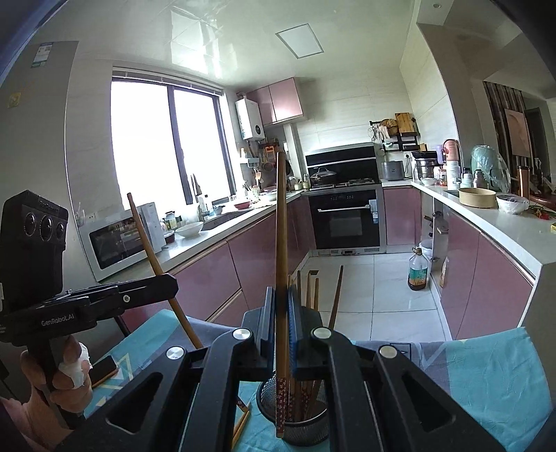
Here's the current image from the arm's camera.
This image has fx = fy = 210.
Estimate the distance from the camera to point 123,219. -> 77cm.
Estimate the distance from the camera to point 389,144. -> 215cm.
Estimate the distance from the camera to point 207,132. -> 203cm.
Estimate the distance from the camera to point 252,296. -> 139cm.
Estimate the distance from the camera to point 410,148. -> 210cm.
Estimate the distance from the camera to point 288,83. -> 218cm.
